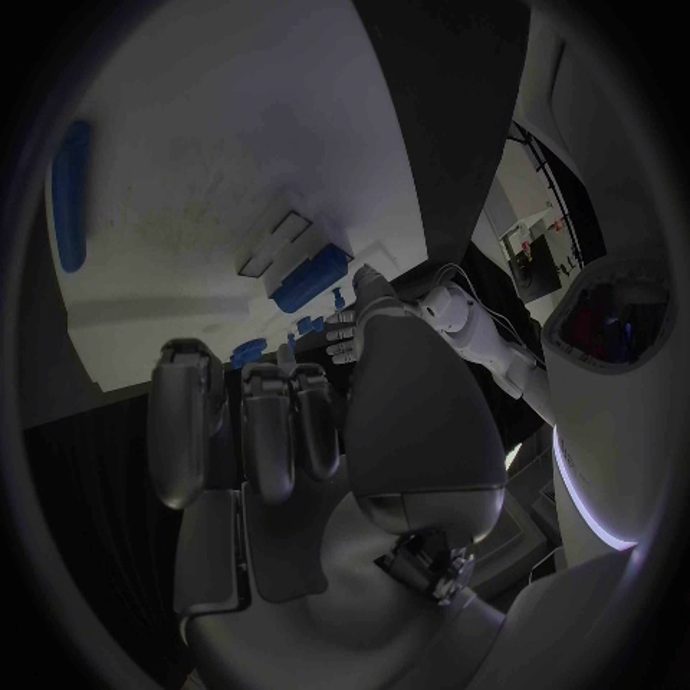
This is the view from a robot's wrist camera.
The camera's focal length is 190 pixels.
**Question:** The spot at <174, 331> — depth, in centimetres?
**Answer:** That's 14.5 cm.

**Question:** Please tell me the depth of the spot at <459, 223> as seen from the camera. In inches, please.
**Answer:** Maybe 9.1 in.

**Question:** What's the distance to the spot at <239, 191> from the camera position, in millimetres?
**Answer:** Somewhere near 78 mm.

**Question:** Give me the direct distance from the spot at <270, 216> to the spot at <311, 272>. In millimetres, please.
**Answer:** roughly 43 mm

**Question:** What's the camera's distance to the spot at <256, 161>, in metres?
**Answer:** About 0.069 m from the camera.

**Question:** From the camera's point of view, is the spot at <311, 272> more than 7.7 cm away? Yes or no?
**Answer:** yes

